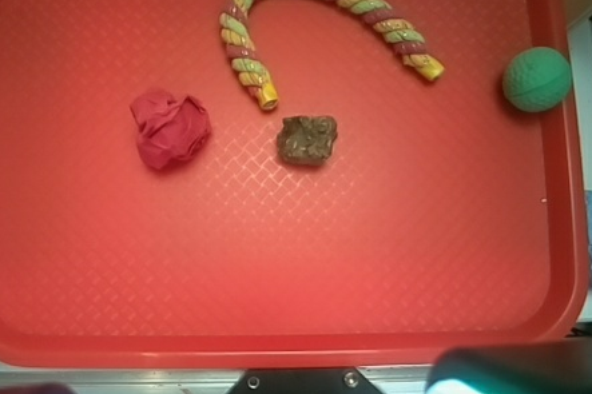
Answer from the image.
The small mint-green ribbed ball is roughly 0.04 meters across.
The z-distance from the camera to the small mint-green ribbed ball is 0.26 meters.
